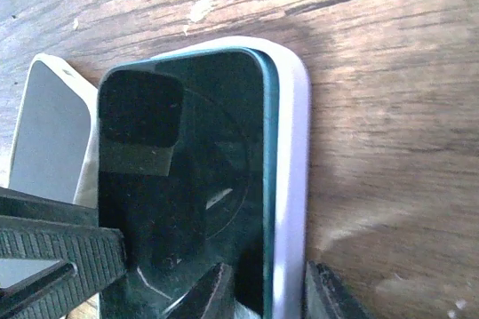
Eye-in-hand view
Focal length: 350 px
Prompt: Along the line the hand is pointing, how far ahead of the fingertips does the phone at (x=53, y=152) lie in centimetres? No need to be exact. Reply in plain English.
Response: 8 centimetres in the pointing direction.

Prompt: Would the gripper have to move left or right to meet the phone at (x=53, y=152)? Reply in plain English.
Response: Easy: left.

